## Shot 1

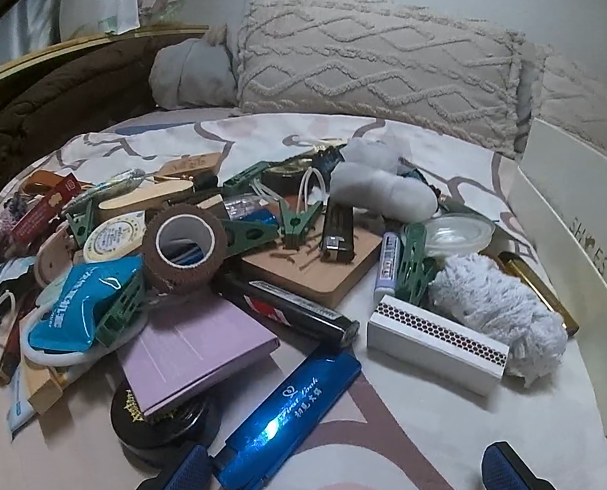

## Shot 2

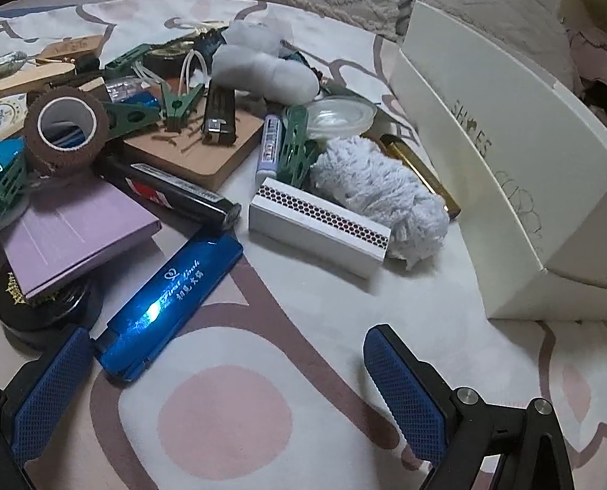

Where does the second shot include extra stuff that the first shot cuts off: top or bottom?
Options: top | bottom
bottom
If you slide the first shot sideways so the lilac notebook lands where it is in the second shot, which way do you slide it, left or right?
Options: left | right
left
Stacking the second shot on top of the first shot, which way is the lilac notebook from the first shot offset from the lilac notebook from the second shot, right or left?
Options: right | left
right
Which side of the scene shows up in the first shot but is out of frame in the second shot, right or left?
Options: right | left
left
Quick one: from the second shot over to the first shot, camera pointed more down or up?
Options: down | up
up
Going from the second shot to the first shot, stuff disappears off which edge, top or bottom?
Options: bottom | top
bottom
